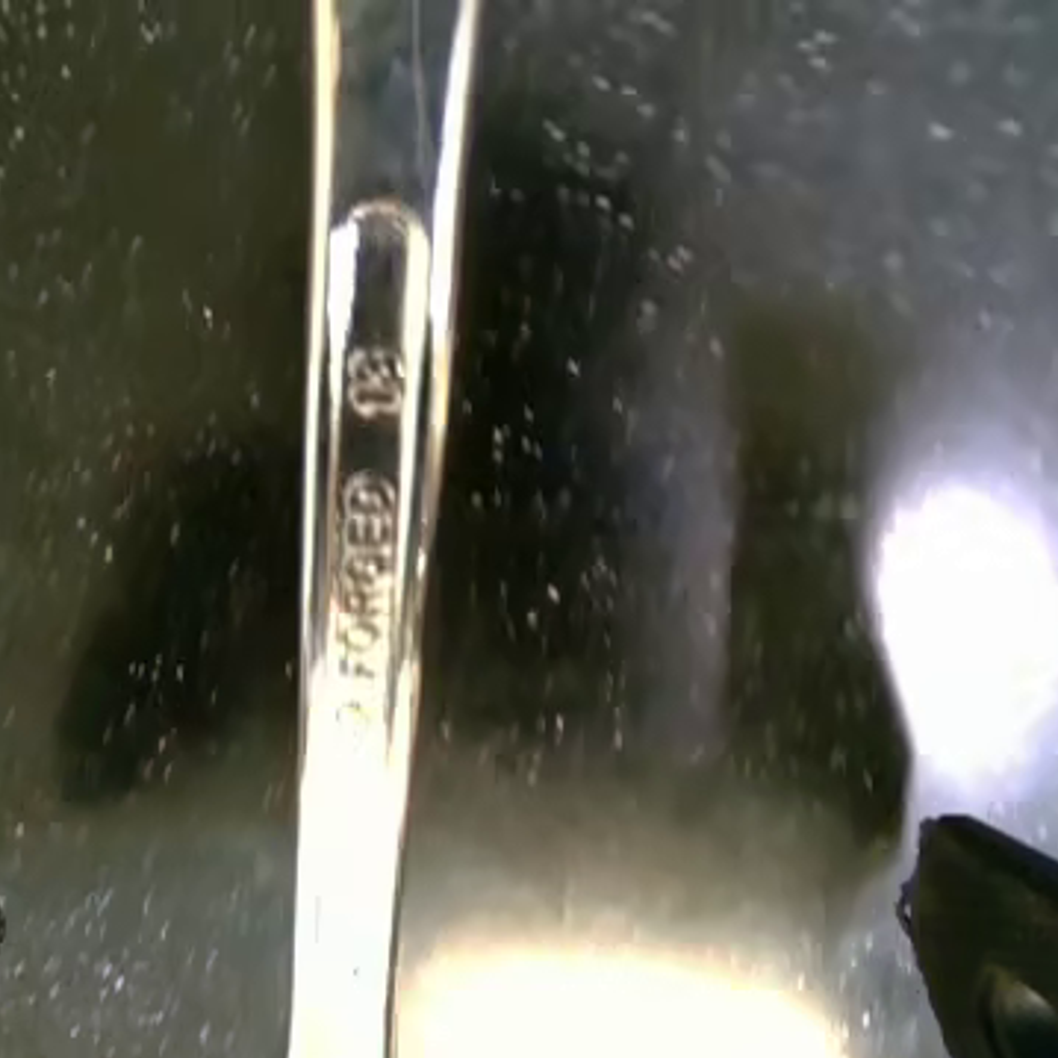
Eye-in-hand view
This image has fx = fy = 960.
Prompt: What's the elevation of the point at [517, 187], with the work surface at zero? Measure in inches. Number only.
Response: 0.0

